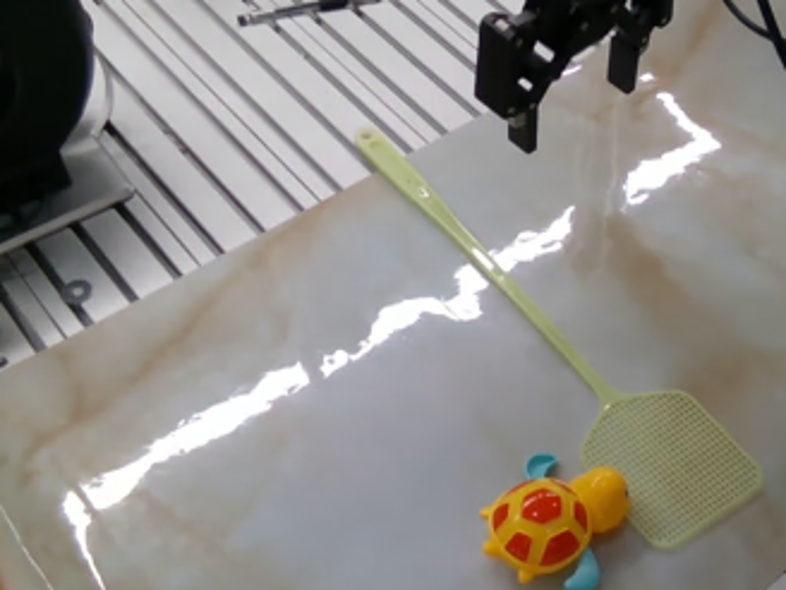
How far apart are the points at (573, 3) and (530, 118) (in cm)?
7.8
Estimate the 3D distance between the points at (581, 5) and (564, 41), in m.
0.023
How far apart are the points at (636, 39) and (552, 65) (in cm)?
8.1
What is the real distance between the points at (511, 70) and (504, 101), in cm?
2.2
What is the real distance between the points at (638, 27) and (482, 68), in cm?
11.2
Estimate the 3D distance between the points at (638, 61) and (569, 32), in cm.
9.3
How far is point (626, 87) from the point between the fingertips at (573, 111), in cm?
4.3
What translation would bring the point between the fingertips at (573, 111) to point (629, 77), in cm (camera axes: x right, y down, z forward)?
3.7, -2.4, 0.5
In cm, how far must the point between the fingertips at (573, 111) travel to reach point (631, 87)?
4.5
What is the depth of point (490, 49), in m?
0.655
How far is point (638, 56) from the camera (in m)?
0.738
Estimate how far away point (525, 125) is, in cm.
70.6
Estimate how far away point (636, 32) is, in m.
0.717
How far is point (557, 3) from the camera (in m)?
0.646
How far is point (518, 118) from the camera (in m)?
0.697
